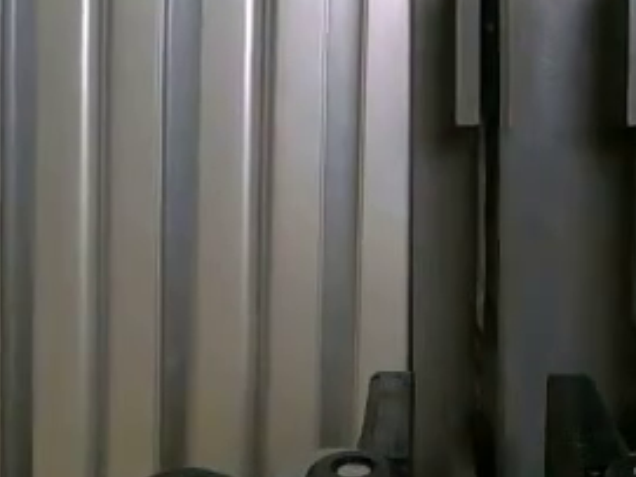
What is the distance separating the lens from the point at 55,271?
238mm

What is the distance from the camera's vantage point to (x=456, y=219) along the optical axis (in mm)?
221

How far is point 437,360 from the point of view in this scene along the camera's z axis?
22.7cm

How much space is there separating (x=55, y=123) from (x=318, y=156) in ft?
0.215

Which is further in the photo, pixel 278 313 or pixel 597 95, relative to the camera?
pixel 278 313

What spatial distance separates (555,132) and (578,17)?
2.8cm

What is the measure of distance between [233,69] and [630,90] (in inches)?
3.75

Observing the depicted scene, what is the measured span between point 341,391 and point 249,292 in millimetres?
33

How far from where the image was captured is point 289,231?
9.09 inches

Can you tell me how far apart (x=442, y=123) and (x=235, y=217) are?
56mm

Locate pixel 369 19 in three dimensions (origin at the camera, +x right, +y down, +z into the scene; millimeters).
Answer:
(13, -53, 220)

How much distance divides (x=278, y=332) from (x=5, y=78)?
0.092 metres

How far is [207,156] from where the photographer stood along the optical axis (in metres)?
0.230

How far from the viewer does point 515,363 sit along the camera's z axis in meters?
0.222

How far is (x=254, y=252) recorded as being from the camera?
0.234m

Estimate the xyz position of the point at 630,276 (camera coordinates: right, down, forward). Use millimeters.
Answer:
(74, 9, 215)

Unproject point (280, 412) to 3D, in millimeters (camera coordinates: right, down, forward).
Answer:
(-9, 43, 238)

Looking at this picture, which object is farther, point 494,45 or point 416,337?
point 416,337

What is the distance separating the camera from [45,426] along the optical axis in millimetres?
244

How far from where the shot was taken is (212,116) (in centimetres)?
22.9
